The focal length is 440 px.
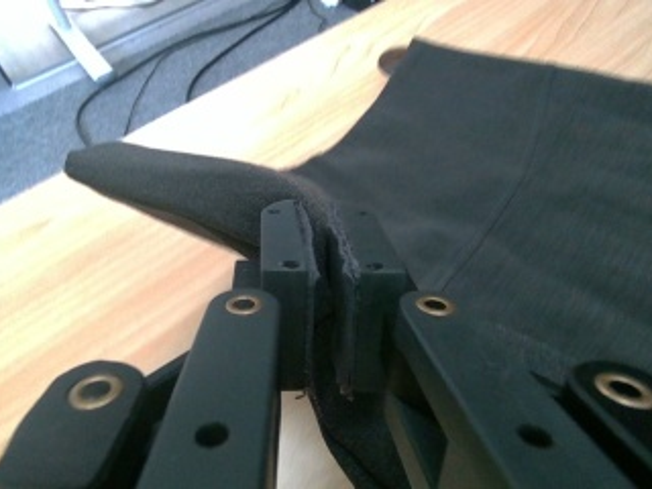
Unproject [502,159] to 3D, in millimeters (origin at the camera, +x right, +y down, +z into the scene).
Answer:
(123, -59, 322)

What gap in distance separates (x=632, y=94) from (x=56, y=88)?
57.93 inches

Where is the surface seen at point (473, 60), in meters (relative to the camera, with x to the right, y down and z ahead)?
(0.118, -0.149, 0.368)

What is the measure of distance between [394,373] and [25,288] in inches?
11.04

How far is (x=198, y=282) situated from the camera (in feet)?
0.90

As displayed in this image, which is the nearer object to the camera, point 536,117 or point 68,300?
point 68,300

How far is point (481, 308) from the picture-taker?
26.3 cm

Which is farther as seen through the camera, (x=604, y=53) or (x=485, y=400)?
(x=604, y=53)

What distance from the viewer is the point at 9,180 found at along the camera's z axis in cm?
109.4

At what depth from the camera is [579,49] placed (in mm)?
392

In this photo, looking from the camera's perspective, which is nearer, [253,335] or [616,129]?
[253,335]

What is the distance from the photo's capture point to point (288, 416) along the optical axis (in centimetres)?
23.0

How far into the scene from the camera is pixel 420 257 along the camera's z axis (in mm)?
277

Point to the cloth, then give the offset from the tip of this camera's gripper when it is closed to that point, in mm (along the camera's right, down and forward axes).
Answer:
(333,239), offset (7, 3, -6)

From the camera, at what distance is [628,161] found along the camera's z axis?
1.059ft

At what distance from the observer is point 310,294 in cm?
8.6

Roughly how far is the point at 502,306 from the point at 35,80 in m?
1.54

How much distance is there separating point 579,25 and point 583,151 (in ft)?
0.52
